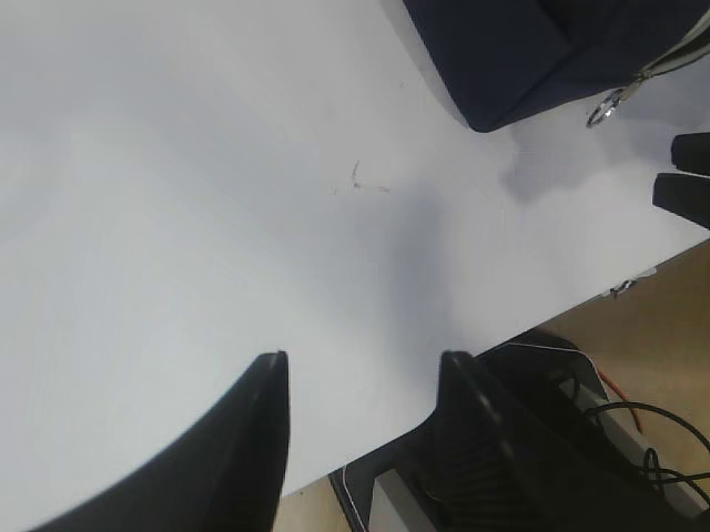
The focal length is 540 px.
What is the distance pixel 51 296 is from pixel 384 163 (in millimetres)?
242

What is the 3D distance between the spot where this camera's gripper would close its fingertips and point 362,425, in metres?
0.279

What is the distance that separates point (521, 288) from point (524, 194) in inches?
2.72

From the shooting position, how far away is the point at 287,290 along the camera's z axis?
15.03 inches

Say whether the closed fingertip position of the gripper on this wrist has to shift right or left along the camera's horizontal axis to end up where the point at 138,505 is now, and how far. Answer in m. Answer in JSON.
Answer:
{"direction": "left", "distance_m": 0.028}

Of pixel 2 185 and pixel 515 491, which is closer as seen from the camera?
pixel 515 491

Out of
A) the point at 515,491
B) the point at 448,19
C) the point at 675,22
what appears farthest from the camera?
the point at 448,19

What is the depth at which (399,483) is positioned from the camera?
0.854m

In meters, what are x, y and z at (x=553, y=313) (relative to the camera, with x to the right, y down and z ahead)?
(0.145, 0.048, 0.401)

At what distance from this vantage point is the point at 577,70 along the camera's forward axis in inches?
11.27

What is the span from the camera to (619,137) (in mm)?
413

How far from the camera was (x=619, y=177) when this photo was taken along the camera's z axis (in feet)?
1.351

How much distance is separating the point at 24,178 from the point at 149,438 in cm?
19.3

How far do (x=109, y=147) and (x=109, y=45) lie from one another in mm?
71

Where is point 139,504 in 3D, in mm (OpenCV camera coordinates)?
(-26, 31, 65)

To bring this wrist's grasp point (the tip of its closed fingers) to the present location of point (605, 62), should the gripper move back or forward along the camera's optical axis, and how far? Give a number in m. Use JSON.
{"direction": "forward", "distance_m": 0.157}

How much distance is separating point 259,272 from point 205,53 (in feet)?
0.518

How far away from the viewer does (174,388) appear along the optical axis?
1.218 ft

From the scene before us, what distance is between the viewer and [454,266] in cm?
39.3

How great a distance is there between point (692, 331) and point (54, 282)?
1358 millimetres

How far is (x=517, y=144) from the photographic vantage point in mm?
403

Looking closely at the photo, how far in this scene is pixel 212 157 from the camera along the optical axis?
15.03 inches

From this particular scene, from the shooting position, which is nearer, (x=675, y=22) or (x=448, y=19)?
(x=675, y=22)

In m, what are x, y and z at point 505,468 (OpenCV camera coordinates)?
(0.021, 0.030, 0.075)

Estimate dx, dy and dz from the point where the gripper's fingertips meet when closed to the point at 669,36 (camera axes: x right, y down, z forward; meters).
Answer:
(0.146, -0.132, 0.140)

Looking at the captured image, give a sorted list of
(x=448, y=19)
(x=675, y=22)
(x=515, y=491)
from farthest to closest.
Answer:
(x=448, y=19) → (x=675, y=22) → (x=515, y=491)

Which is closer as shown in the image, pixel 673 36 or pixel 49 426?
pixel 673 36
